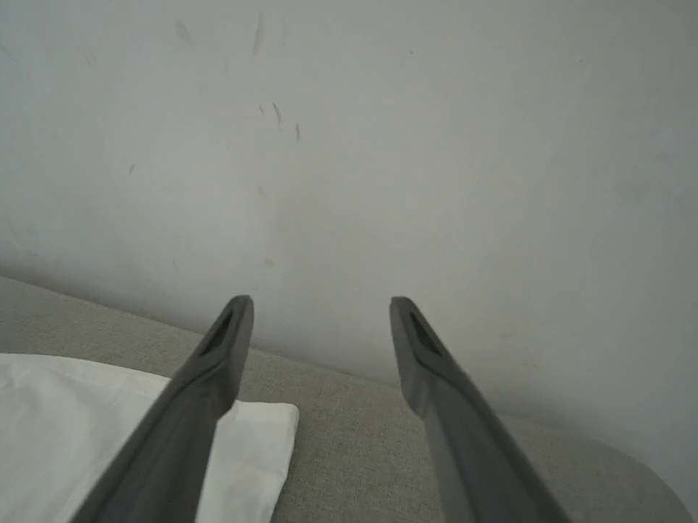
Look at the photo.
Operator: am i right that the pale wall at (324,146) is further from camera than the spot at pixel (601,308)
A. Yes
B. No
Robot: B
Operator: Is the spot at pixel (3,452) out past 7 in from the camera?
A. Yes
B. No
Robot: A
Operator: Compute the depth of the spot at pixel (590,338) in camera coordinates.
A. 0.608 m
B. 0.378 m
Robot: B
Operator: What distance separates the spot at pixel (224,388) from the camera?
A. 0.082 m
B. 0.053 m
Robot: A
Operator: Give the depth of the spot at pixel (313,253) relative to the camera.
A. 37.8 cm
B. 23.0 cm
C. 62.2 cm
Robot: A
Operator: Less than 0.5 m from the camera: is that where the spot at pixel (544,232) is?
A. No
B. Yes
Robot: B
